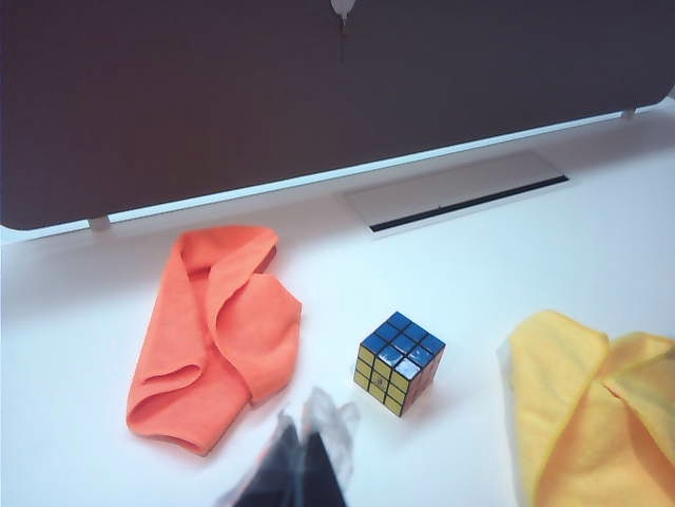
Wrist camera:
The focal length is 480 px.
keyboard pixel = Keyboard not visible
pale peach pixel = Pale peach not found
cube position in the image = x=401, y=360
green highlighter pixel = Not in this picture
